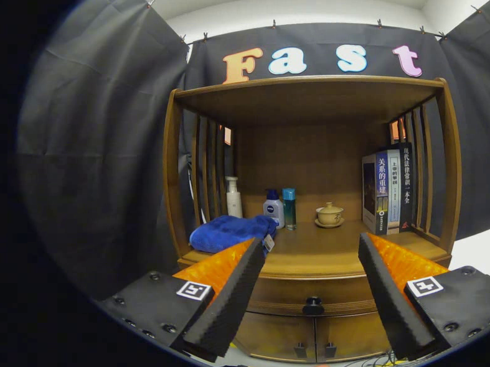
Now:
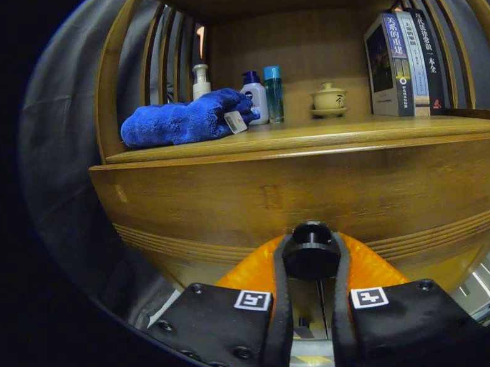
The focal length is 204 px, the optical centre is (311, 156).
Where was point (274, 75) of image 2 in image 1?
[290, 197]
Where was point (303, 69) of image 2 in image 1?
[312, 184]
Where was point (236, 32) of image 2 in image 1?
[258, 141]
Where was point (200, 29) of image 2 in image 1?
[228, 134]
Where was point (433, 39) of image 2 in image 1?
[412, 172]
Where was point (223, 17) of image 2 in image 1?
[247, 125]
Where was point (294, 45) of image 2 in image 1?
[305, 162]
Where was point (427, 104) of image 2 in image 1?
[397, 226]
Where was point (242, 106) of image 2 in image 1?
[271, 230]
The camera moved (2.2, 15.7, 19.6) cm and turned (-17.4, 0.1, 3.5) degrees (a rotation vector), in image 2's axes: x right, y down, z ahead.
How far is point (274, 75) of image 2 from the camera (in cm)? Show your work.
Same point in image 1: (290, 197)
Lens distortion: too large to triangulate
Estimated depth ≈ 40.2 cm
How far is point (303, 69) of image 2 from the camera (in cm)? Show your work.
Same point in image 1: (312, 184)
Lens distortion: too large to triangulate
Estimated depth ≈ 48.3 cm
